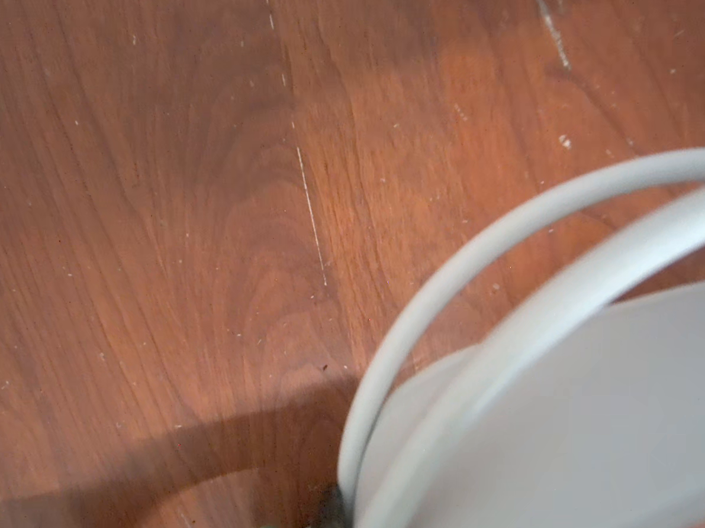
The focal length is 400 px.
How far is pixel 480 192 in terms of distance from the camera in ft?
0.528

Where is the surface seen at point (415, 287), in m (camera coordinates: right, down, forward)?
(0.026, 0.009, 0.167)

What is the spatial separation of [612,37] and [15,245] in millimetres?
246

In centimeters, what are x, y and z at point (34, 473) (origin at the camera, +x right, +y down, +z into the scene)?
(-14.3, 8.9, 17.9)

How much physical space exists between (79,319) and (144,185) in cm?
6.1

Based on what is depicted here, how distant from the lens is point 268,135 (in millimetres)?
156

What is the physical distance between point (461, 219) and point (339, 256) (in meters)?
0.052

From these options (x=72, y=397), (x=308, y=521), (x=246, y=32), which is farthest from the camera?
(x=72, y=397)

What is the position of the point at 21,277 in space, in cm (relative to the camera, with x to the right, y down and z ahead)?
(-13.6, 0.5, 16.4)

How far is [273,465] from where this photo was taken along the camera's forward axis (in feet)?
0.589

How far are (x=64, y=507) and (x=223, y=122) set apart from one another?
17.8cm

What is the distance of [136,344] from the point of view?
0.169m

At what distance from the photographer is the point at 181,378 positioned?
0.172 m

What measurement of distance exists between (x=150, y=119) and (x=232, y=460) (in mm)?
139

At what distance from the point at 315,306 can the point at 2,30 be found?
5.93 inches

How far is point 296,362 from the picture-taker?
0.564 ft

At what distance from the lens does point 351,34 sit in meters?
0.151

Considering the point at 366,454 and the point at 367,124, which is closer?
the point at 366,454

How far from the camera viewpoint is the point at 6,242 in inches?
6.37

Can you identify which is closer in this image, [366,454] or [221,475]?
[366,454]

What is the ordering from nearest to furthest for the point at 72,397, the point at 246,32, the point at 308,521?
the point at 308,521 → the point at 246,32 → the point at 72,397

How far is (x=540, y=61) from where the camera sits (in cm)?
15.3
